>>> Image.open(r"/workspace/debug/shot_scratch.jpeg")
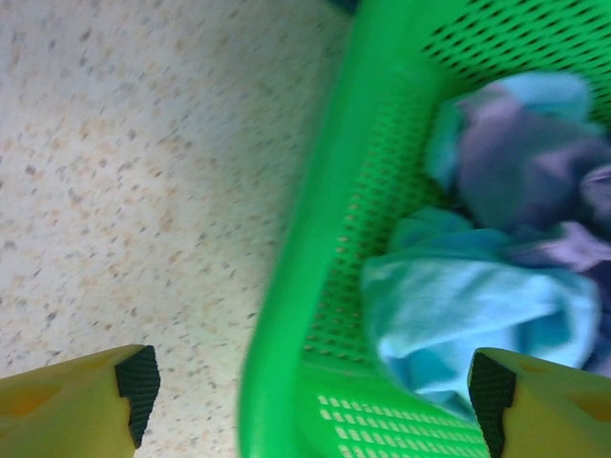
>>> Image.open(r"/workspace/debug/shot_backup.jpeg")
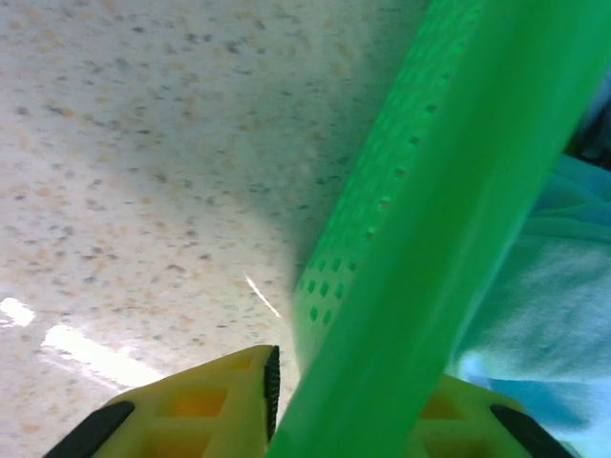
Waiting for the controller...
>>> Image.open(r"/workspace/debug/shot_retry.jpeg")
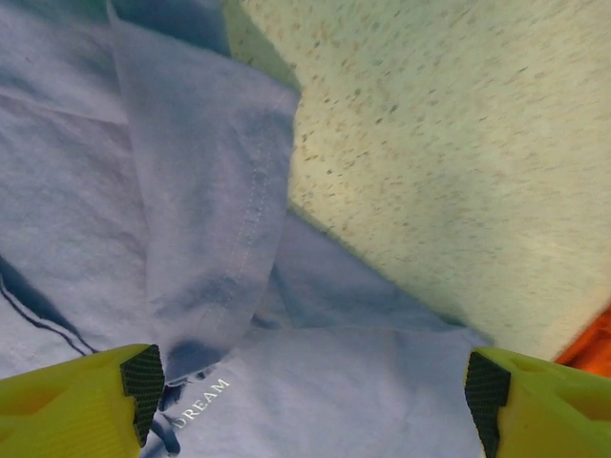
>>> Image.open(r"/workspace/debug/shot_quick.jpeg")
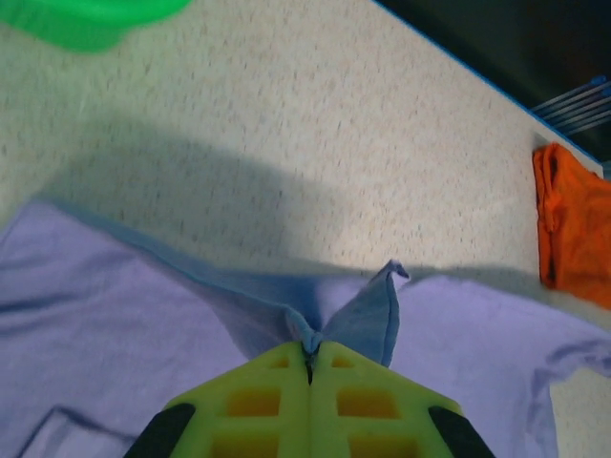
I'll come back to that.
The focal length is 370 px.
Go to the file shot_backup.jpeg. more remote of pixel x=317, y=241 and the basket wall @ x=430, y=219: Pixel x=317, y=241.
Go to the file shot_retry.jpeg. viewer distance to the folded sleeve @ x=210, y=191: 0.173m.
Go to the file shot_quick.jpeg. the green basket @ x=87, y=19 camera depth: 0.176m.
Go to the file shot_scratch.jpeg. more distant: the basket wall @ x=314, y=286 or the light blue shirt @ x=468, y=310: The light blue shirt.
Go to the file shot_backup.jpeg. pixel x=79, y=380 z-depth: 0.126m.
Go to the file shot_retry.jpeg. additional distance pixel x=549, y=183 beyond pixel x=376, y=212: 0.065m.
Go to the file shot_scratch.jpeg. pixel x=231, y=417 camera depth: 0.198m.
